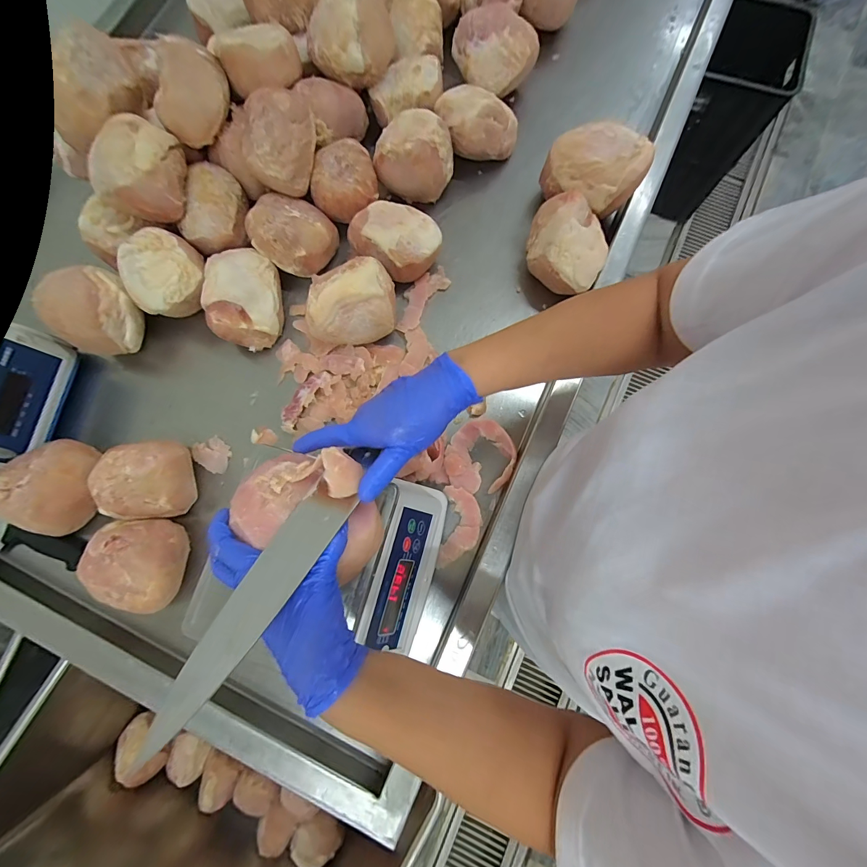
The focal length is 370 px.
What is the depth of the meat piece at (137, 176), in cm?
55.0
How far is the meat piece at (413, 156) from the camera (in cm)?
61.4
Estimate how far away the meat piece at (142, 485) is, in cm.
52.0
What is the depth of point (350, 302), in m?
0.51
